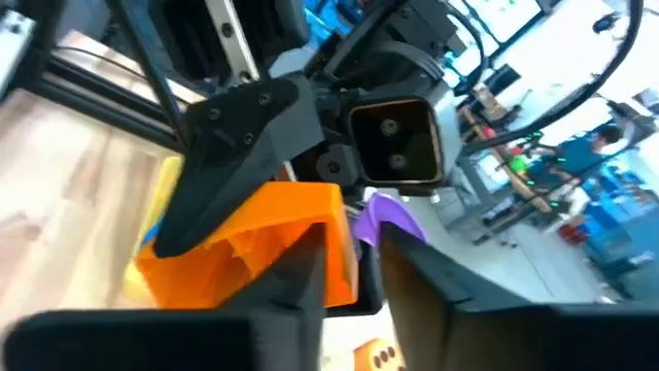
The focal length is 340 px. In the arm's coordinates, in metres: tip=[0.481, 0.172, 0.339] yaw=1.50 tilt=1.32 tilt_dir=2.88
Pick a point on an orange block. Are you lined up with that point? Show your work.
Orange block: at (191, 274)
Spot straight below the gripper: below the image
Error right in the image: about -0.040 m
Error up in the image: about -0.007 m (measured parallel to the ground, though from here the point appears above the landing spot)
Image right, in the arm's axes = (cos(yaw), sin(yaw)) = (cos(1.50), sin(1.50)) = (0.071, 0.997)
Image up, in the arm's axes = (-sin(yaw), cos(yaw)) = (-0.997, 0.071)
Move = error right * image right + error up * image up = -0.040 * (0.071, 0.997) + (-0.007) * (-0.997, 0.071) = (0.004, -0.040) m
Target = tip + move = (0.481, 0.172) + (0.004, -0.040) = (0.485, 0.132) m
Distance to move = sqrt(0.004^2 + (-0.040)^2) = 0.040 m
Lined up (within 0.02 m)? 0.040 >= 0.02, so no
